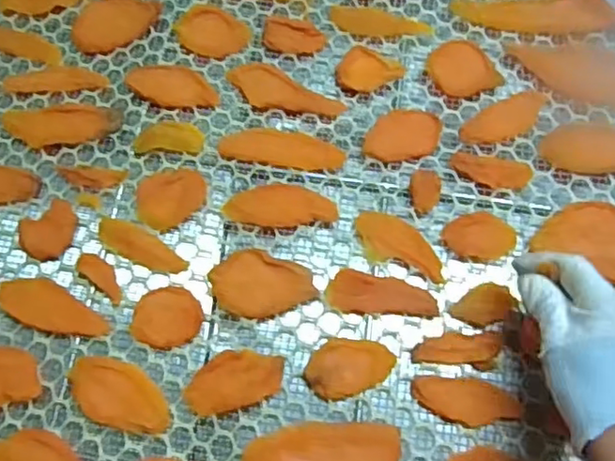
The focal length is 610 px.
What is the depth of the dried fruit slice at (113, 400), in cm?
48.8
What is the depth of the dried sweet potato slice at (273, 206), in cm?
53.9
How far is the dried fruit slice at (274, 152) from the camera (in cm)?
56.2
